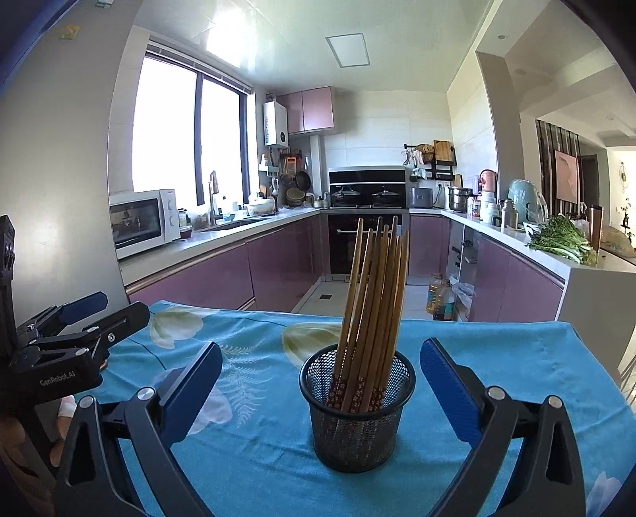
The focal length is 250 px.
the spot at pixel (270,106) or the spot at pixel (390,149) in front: The spot at pixel (270,106)
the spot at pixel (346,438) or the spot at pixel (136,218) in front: The spot at pixel (346,438)
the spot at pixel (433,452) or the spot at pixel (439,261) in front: The spot at pixel (433,452)
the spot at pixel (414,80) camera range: 1.9 m
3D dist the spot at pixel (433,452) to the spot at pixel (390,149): 3.0 m
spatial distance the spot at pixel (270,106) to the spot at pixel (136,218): 2.1 m
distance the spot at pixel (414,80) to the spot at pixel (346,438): 3.0 m
